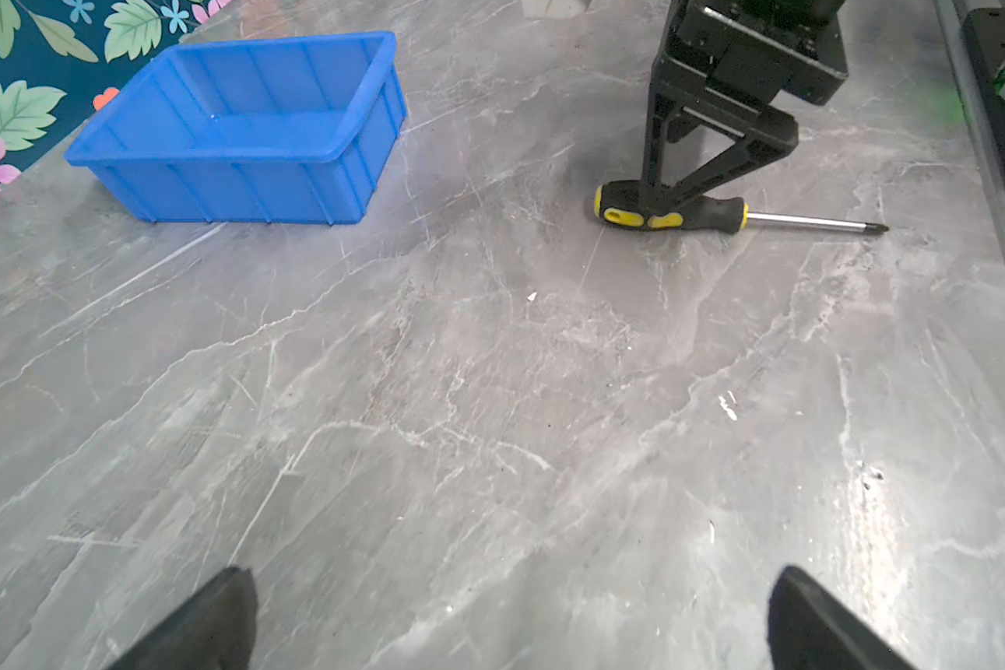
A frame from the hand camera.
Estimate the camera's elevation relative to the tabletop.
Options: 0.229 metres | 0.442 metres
0.229 metres

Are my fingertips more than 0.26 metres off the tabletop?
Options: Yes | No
No

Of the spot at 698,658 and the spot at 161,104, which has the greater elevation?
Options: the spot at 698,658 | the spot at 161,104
the spot at 161,104

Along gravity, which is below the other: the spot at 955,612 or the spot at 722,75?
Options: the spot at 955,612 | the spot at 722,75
the spot at 955,612

